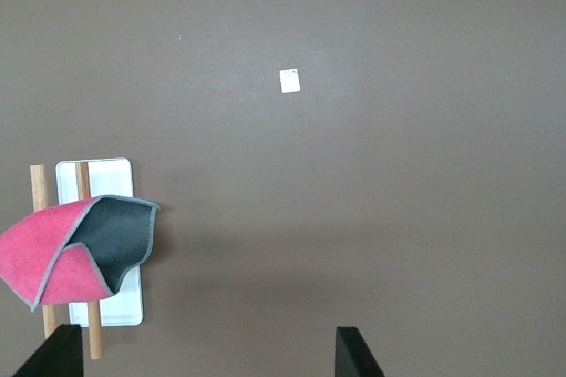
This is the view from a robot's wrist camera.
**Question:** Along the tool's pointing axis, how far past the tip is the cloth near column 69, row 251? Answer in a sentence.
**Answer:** The approach depth from the fingertips to the cloth near column 69, row 251 is about 30.9 cm.

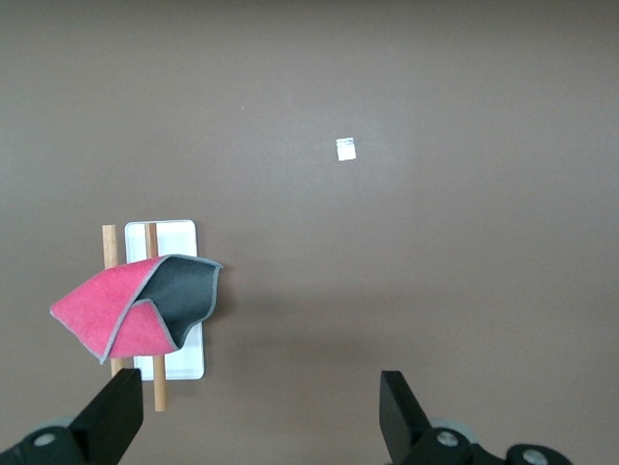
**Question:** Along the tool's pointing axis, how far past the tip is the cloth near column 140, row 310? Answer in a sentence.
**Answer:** The approach depth from the fingertips to the cloth near column 140, row 310 is about 30.2 cm.

